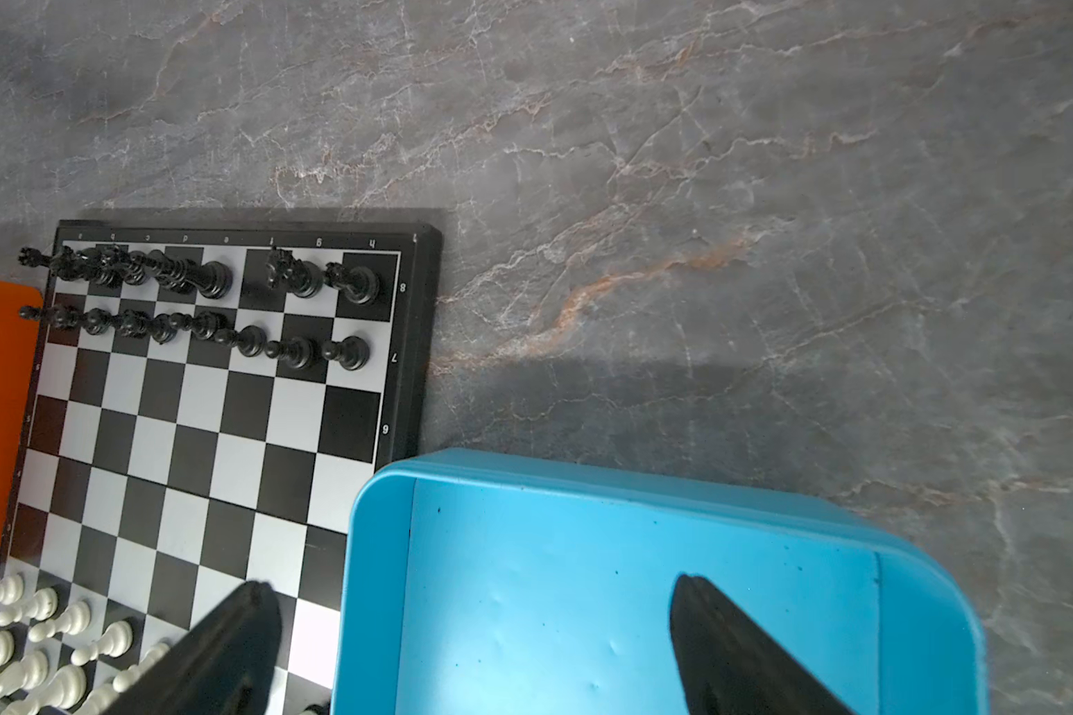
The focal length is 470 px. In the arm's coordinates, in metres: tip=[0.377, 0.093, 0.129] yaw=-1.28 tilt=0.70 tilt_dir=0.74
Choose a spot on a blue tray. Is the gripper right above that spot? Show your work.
Blue tray: pixel (650, 643)
Spot straight below the gripper: (559, 500)
Error right in the image ≈ 0.034 m
Error up in the image ≈ -0.050 m
Image right, in the arm's axes = (cos(yaw), sin(yaw)) = (cos(-1.28), sin(-1.28)) = (0.287, -0.958)
Image up, in the arm's axes = (-sin(yaw), cos(yaw)) = (0.958, 0.287)
Move = error right * image right + error up * image up = 0.034 * (0.287, -0.958) + (-0.050) * (0.958, 0.287) = (-0.038, -0.047) m
New position = tip + move = (0.377, 0.093) + (-0.038, -0.047) = (0.339, 0.046) m
Distance to move = sqrt((-0.038)^2 + (-0.047)^2) = 0.060 m
Lined up (within 0.02 m)? 0.060 >= 0.02, so no
